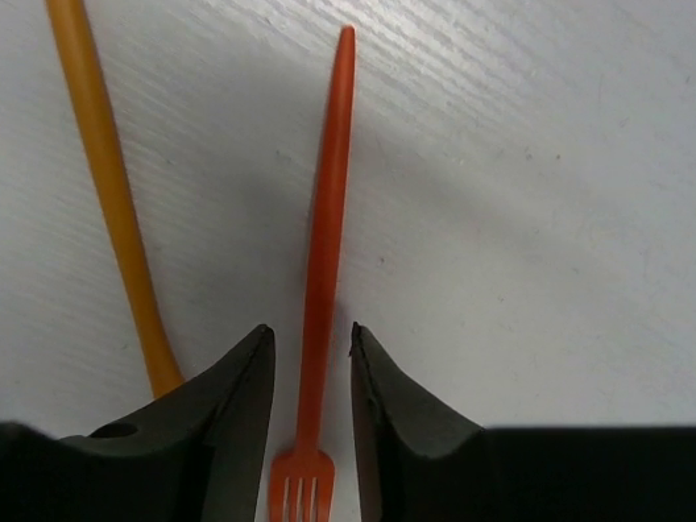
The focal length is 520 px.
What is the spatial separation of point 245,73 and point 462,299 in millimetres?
92

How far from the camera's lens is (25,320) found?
150mm

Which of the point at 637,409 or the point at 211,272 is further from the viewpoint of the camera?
the point at 637,409

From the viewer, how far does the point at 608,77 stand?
5.71 inches

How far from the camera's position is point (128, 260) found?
0.475ft

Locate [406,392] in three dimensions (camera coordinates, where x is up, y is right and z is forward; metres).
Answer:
(-0.024, 0.011, 0.095)

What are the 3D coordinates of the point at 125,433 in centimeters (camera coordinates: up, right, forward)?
(-2.4, -3.1, 7.1)

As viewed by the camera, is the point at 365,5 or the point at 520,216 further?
the point at 520,216

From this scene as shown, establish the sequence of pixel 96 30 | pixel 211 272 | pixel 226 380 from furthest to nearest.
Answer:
pixel 211 272 → pixel 96 30 → pixel 226 380

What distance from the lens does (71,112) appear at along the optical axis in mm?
132

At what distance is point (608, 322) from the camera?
0.172 m

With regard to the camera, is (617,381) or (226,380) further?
(617,381)

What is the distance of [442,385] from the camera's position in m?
0.174

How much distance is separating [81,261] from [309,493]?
0.361 feet

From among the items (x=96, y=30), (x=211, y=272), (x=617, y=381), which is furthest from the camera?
(x=617, y=381)

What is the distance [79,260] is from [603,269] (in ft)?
0.523

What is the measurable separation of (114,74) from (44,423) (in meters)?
0.112

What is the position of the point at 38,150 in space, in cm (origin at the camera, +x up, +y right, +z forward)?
(2.9, -8.2, 13.5)

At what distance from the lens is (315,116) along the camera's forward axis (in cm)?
14.0

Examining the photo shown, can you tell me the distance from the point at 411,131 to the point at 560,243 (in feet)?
0.194

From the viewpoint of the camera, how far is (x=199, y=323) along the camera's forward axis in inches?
6.15

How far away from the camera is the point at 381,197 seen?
14.9cm

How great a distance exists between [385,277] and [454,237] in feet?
0.078
